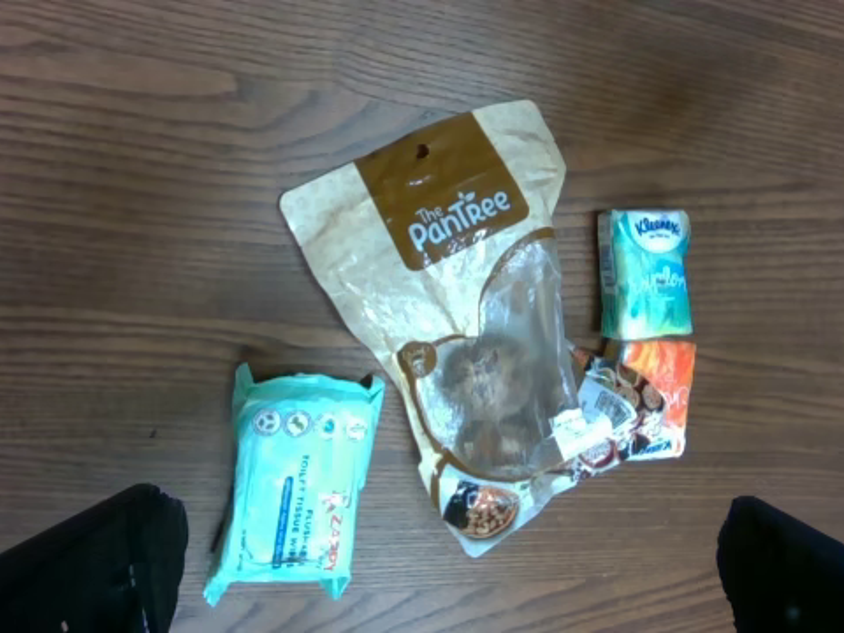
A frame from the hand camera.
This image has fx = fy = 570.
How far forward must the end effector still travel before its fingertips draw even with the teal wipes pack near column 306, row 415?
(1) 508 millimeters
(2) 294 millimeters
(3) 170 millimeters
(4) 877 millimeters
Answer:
3
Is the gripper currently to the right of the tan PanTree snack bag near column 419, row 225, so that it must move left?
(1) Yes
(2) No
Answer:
1
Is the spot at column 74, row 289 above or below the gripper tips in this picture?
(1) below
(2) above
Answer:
2
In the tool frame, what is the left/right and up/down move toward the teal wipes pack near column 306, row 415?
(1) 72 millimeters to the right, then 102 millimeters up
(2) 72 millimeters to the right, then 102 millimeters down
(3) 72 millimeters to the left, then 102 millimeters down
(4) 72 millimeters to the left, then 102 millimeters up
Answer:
3
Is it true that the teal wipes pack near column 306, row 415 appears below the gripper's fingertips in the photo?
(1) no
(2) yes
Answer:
1
